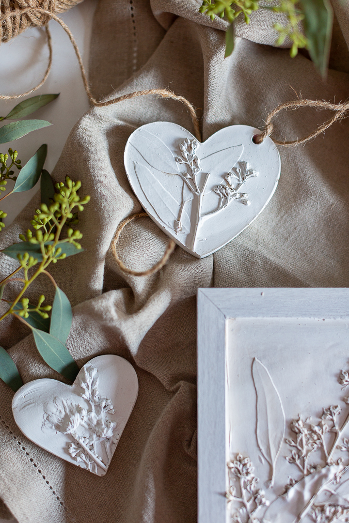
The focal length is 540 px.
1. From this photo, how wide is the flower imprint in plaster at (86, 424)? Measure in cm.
around 4.1 cm
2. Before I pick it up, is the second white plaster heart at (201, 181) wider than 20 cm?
nope
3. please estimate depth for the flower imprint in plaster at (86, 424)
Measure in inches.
around 12.3 in
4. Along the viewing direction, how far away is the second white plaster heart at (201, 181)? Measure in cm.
around 32.0 cm
